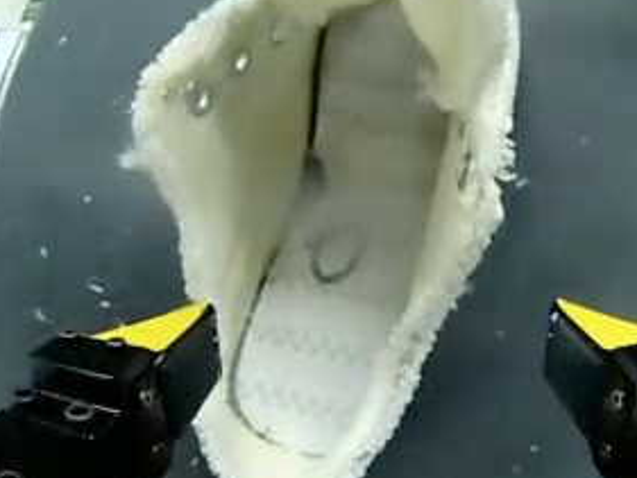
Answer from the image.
camera to the sneaker seen at (343,152) distance pls
Roughly is fine. Answer in a sentence. The camera is separated from the sneaker seen at (343,152) by 20 centimetres.
Tell me the distance from the viewpoint to pixel (225,291). Roughly is fine. Tell me briefly. The range from the camera to pixel (225,291) is 16 centimetres.
Depth estimate for pixel (109,12), please. Roughly is fine. Tell me briefly. The range from the camera to pixel (109,12) is 24 centimetres.
Pixel (343,94) and pixel (155,130): which one is nearer to the camera? Answer in a sentence. Weighing pixel (343,94) against pixel (155,130) for camera distance, the nearer is pixel (155,130).
What distance separates the sneaker seen at (343,152) from pixel (155,130)? Roughly is fine. Tell me briefly. Straight-line distance, the sneaker seen at (343,152) to pixel (155,130): 10 centimetres.
Tell me the distance between the camera and pixel (400,381). Roughly is fine. Tell me briefly. In camera coordinates, pixel (400,381) has a depth of 14 centimetres.
